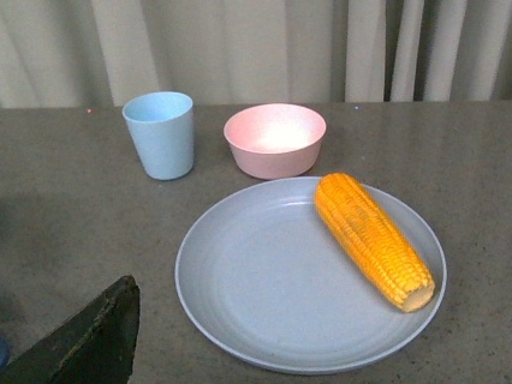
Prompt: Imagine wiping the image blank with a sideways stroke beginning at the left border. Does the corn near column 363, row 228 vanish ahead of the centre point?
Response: No.

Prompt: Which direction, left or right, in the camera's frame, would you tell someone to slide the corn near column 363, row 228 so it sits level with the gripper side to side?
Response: Left.

